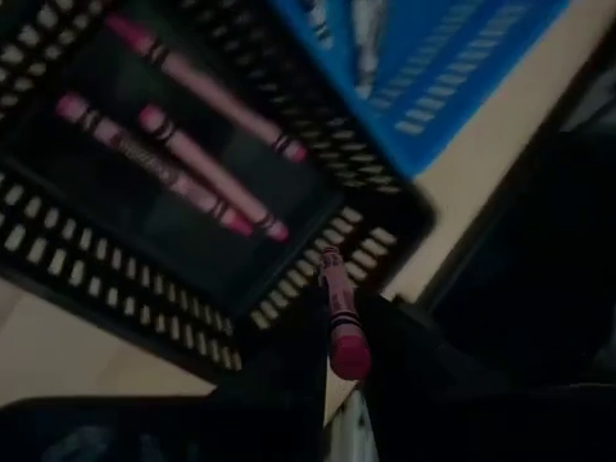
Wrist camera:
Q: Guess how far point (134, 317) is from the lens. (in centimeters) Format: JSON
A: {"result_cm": 14.3}
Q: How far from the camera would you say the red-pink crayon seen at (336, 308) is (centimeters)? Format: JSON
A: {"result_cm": 9.4}
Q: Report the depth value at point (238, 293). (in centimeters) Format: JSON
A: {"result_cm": 20.8}
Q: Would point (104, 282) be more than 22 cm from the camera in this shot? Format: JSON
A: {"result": false}
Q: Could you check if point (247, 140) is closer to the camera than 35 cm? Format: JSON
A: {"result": true}
